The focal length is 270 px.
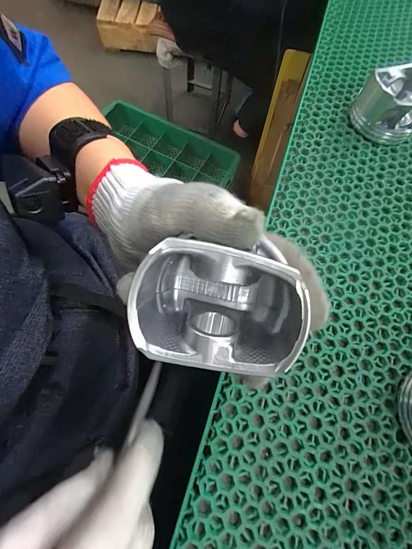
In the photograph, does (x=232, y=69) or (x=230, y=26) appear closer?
(x=230, y=26)

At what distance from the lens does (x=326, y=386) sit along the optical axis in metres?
0.205

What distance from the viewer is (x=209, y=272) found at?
11.7cm

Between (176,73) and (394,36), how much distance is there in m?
0.989

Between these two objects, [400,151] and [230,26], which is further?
[230,26]

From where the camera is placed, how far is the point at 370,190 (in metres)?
0.266

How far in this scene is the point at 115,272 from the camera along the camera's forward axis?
14.83 inches

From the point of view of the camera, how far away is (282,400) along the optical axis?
0.203 metres

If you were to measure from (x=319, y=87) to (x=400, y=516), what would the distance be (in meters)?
0.414

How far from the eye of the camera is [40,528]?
4.99 inches

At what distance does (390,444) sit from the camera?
0.192 meters

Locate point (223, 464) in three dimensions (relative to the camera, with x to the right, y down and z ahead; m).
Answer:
(0.013, 0.131, 0.187)

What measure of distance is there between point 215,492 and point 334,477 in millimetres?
84

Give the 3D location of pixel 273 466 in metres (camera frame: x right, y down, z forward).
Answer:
(0.048, 0.136, 0.190)

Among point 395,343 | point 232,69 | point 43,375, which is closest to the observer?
point 395,343

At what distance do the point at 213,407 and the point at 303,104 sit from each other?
1.106 ft

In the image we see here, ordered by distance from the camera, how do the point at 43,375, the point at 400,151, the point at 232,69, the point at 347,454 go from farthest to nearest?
1. the point at 232,69
2. the point at 400,151
3. the point at 43,375
4. the point at 347,454

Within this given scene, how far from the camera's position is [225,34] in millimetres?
704

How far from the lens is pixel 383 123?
0.268m

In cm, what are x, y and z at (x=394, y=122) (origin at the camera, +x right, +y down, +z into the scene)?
(19.8, -16.0, 26.6)

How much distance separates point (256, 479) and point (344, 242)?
8.10 inches

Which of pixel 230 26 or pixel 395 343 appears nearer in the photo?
pixel 395 343

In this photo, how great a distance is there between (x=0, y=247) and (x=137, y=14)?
1520mm
